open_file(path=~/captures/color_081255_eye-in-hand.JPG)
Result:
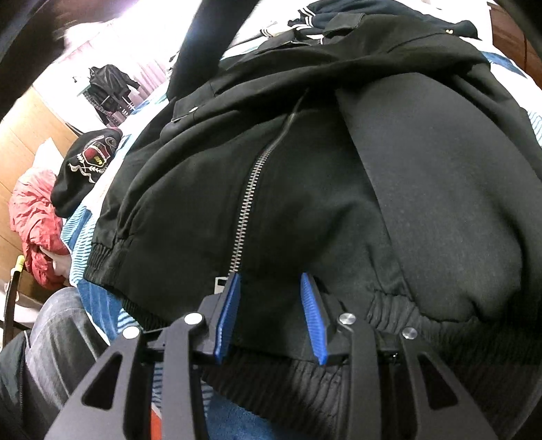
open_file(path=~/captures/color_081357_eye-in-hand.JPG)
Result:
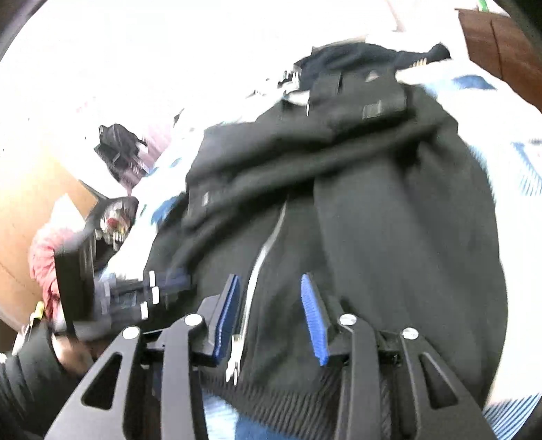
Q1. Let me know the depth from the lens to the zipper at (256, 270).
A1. 0.215 m

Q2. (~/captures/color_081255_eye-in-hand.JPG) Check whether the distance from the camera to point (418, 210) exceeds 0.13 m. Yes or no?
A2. No

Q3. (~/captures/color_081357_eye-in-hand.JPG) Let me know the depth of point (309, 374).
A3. 0.120 m

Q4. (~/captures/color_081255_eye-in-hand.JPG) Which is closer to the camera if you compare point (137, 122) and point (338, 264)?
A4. Point (338, 264)

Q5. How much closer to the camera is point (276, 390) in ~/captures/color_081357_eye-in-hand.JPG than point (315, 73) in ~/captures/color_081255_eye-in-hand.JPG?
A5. 0.042 m

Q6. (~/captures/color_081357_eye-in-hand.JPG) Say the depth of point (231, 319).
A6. 0.086 m

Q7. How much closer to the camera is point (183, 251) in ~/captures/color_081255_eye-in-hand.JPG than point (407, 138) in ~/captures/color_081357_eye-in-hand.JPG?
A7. 0.055 m

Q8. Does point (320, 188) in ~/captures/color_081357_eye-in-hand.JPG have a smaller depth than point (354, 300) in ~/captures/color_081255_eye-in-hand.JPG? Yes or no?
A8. No

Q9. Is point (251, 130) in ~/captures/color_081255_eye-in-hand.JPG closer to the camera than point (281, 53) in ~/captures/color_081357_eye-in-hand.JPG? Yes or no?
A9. Yes

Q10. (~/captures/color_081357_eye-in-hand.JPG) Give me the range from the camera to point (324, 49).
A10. 0.547 m

